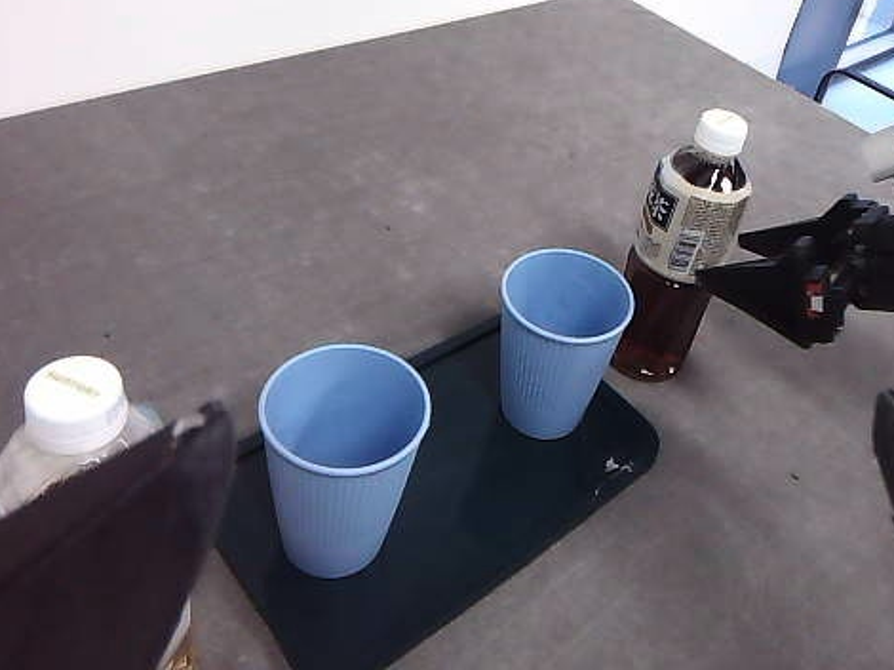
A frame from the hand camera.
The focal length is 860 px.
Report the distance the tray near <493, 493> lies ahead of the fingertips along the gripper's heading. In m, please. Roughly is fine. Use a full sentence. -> The approach depth from the fingertips to the tray near <493, 493> is about 0.34 meters.
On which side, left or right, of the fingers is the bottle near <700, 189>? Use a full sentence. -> Measured against the claw, the bottle near <700, 189> lies right.
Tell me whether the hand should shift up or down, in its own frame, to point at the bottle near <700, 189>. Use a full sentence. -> In gripper coordinates, pointing straight at the bottle near <700, 189> requires the gripper to move down.
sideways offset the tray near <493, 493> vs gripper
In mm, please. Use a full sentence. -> Seen from the wrist camera, the tray near <493, 493> is offset from the fingertips by 40 millimeters to the left.
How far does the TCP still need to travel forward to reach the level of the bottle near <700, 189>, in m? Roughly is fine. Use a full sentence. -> Along the gripper's pointing direction, the bottle near <700, 189> lies ahead of the fingertips by 0.41 meters.
